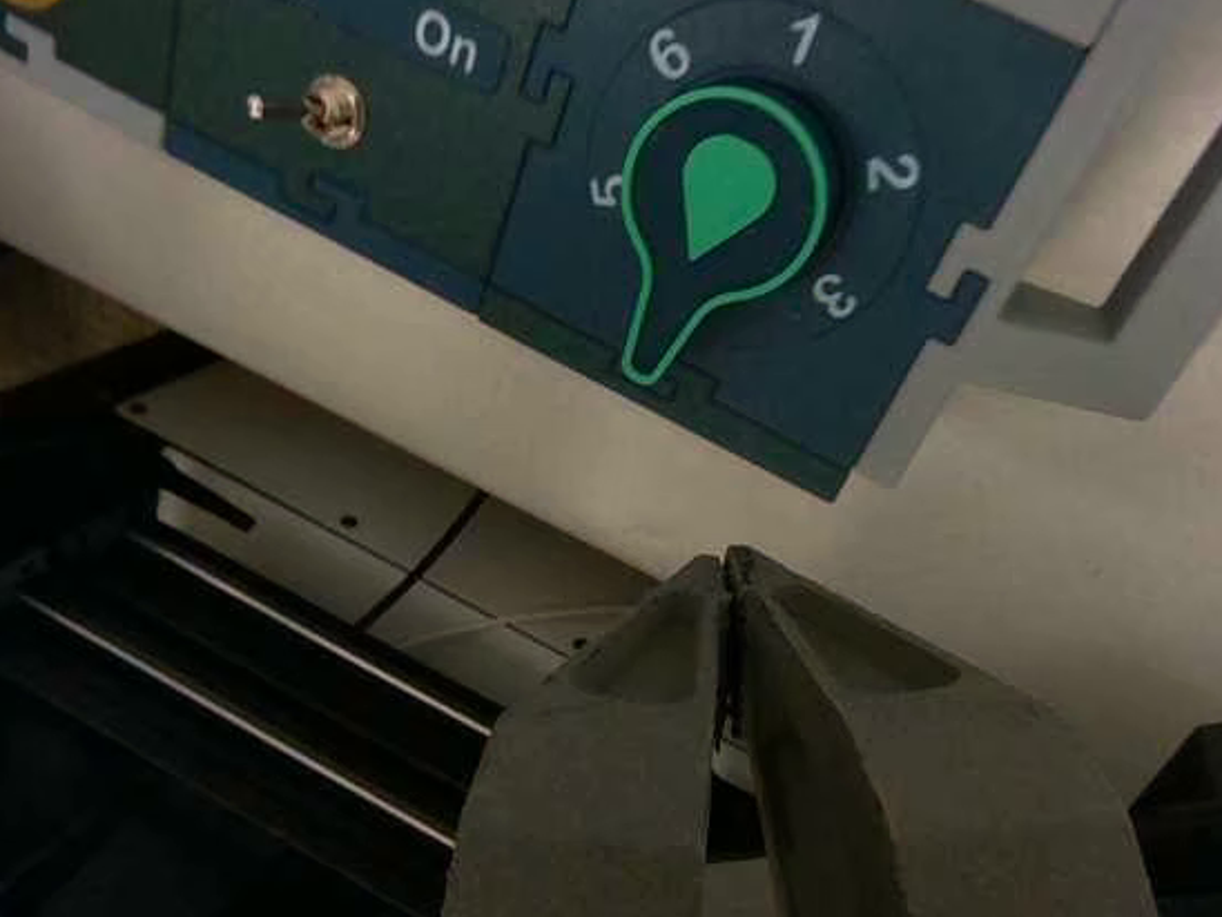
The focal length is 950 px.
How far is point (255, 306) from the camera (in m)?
0.37
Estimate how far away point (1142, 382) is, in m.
0.19
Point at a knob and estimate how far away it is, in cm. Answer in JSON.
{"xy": [728, 206], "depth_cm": 18.4}
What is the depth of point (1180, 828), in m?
0.21
